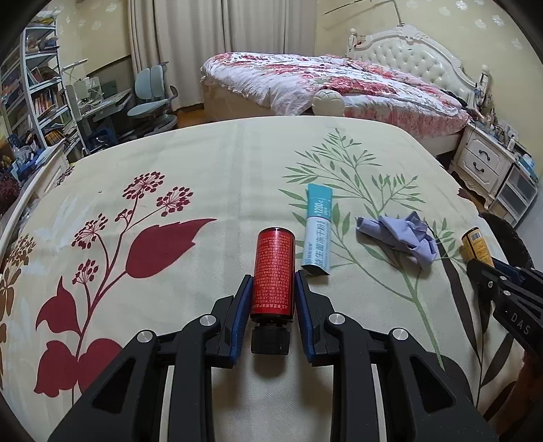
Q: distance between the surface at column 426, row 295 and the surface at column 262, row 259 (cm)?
Approximately 12.6 cm.
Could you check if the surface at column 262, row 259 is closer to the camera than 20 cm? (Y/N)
Y
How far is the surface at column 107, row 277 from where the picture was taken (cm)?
Roughly 13.3 cm.
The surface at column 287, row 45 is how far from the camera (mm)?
The depth is 2207 mm.
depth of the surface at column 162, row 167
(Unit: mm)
That's 242 mm.
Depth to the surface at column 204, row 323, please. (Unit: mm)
Estimated at 70 mm.
